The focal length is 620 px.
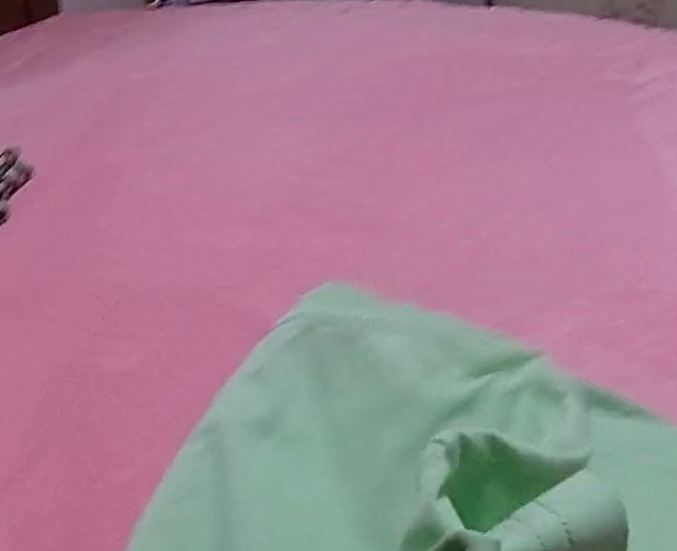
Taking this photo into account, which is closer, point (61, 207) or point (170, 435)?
point (170, 435)

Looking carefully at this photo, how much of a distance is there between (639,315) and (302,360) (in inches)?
6.44

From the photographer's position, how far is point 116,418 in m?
0.250

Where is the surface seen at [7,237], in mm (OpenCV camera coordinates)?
(-274, -46, 454)

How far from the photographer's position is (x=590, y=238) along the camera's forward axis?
0.329 m

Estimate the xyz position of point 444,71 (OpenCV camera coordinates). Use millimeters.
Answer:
(111, -242, 684)

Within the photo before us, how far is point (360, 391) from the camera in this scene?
0.662ft

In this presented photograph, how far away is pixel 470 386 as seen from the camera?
0.205 meters

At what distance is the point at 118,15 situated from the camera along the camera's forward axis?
158.5 cm

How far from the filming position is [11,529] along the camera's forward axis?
0.207 m

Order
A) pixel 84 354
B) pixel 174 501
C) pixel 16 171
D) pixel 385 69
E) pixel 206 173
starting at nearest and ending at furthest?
pixel 174 501 < pixel 84 354 < pixel 206 173 < pixel 16 171 < pixel 385 69

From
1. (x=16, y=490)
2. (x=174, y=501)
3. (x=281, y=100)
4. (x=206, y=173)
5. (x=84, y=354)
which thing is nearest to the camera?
(x=174, y=501)

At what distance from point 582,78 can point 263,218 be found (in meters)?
0.461

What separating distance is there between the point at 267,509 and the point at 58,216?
1.234 feet

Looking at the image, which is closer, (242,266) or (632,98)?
(242,266)

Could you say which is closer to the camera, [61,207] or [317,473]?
[317,473]

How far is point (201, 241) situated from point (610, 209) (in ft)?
0.835

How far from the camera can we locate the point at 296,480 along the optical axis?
7.23 inches

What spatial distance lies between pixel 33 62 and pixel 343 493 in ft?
4.618

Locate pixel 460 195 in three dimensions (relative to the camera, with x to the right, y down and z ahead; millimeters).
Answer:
(76, -52, 388)

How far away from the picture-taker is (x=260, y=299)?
31.0 cm

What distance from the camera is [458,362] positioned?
22.0 centimetres

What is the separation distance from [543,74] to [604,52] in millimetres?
224
